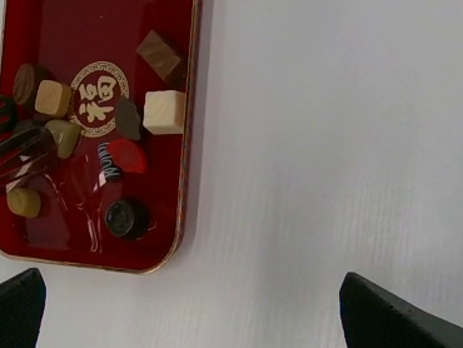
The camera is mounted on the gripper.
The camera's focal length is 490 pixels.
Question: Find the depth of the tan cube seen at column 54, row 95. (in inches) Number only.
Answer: 14.1

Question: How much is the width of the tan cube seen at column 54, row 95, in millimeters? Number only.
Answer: 27

